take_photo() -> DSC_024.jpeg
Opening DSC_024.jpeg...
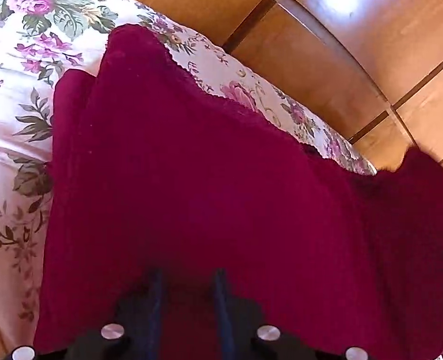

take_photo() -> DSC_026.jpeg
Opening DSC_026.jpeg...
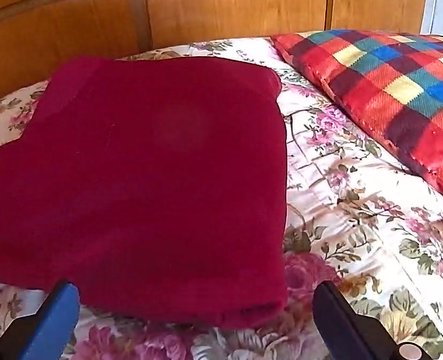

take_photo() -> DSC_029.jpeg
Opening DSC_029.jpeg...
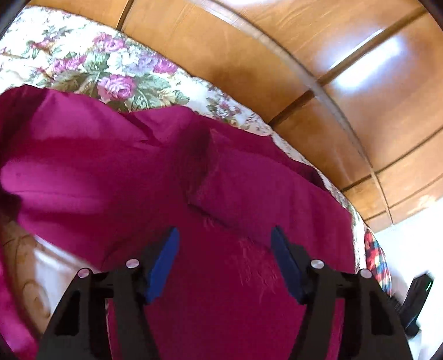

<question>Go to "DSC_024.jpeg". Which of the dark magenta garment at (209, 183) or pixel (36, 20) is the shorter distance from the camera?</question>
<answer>dark magenta garment at (209, 183)</answer>
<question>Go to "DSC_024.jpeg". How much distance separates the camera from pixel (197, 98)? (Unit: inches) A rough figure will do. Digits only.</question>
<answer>7</answer>
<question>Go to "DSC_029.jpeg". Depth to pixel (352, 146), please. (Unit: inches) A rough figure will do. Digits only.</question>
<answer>15</answer>
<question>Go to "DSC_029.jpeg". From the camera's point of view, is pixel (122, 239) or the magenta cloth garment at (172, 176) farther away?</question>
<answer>magenta cloth garment at (172, 176)</answer>
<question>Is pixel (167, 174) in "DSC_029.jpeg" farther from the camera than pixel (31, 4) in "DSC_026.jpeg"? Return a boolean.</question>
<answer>False</answer>
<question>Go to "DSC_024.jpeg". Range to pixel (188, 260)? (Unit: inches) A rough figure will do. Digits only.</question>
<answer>5</answer>
